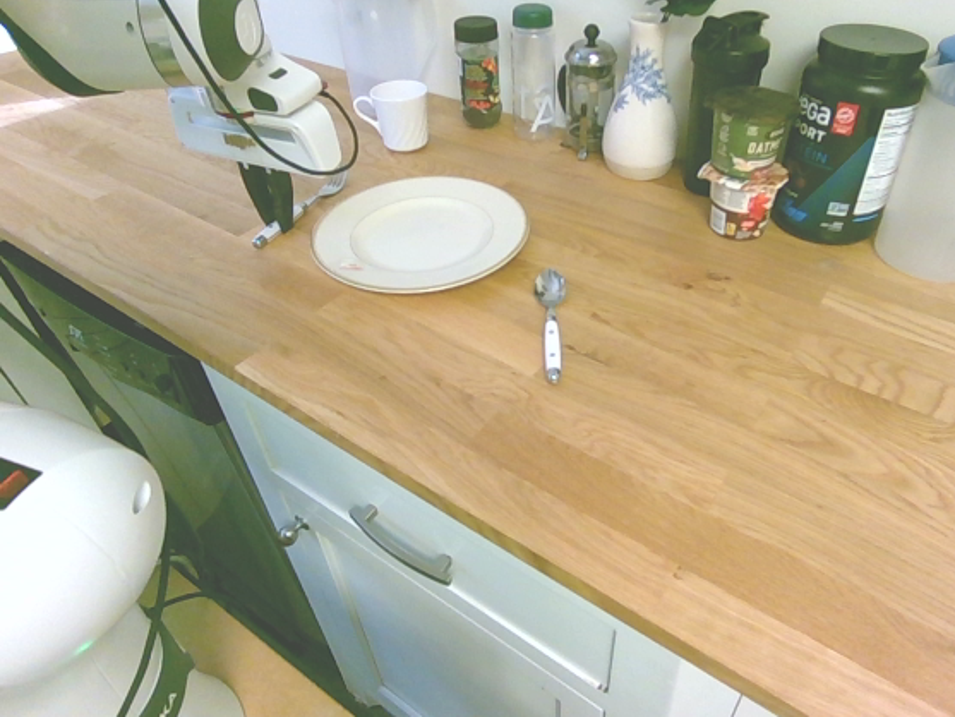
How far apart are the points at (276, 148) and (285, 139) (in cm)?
1.8
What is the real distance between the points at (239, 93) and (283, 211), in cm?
16.6
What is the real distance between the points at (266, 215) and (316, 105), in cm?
17.5
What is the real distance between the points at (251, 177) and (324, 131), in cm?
13.2
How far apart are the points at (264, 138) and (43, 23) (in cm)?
22.1
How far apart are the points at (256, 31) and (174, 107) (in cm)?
19.7
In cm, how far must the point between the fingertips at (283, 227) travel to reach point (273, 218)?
1.9
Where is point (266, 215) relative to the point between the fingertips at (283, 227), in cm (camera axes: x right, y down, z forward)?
-1.3, -1.2, -2.0
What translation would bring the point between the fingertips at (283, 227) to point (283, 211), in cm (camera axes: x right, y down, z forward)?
1.2, -1.5, -3.0
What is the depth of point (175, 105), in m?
0.743
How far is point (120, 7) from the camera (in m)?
0.543
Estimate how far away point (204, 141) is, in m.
0.763
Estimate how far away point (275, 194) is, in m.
0.787
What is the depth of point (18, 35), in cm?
52.7
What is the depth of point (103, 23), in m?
0.543
